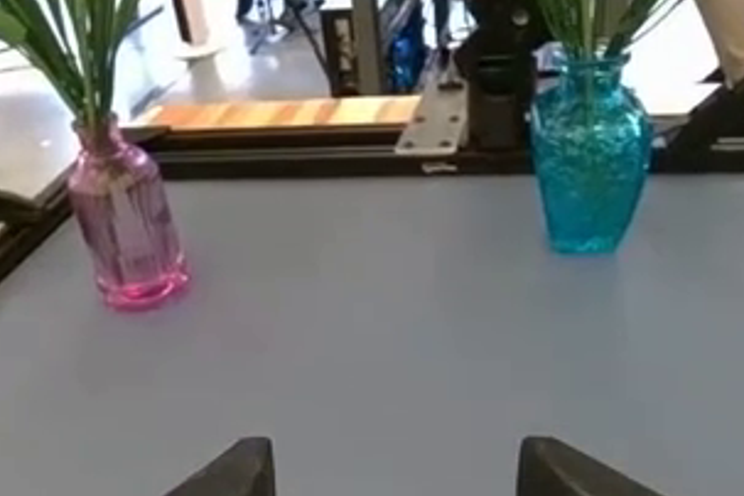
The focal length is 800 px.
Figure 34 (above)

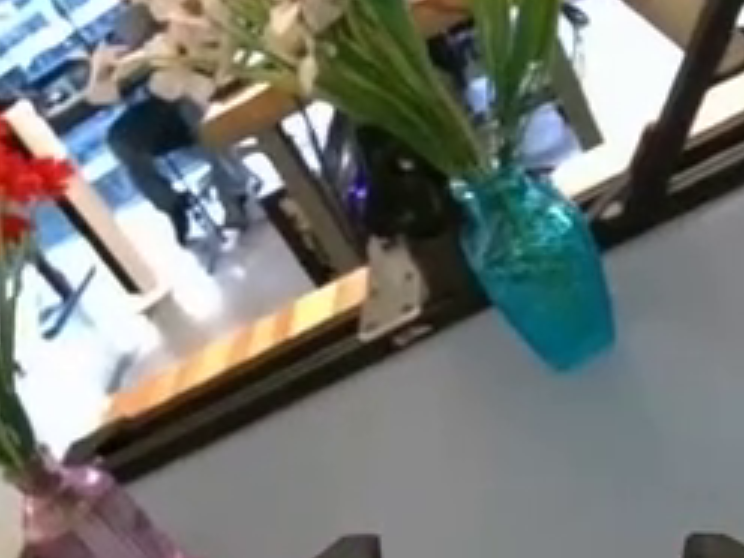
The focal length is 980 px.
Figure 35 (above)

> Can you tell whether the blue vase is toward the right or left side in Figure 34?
right
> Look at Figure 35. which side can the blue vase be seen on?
right
